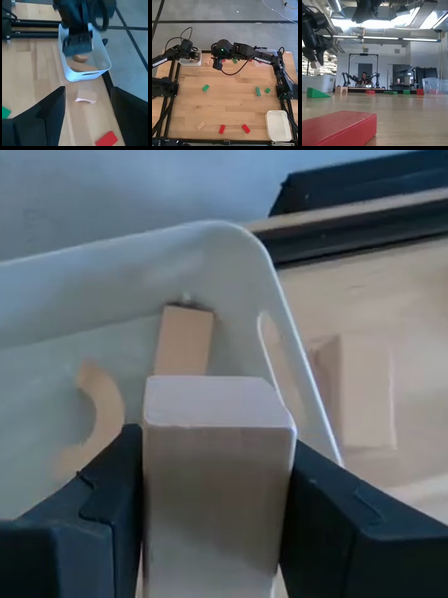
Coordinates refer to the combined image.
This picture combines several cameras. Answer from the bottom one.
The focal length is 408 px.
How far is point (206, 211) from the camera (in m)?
1.207
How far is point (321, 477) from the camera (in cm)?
7.5
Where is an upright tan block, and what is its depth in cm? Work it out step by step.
Pixel: (217, 475)
Edges: (144, 486), (288, 486)
Apparent span = 288 − 144 = 144 px
Actual span ≈ 2.8 cm
Distance from the camera = focal length × actual span ÷ apparent span = 408 × 2.8 ÷ 144 = 7.9 cm
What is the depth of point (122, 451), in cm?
8.7
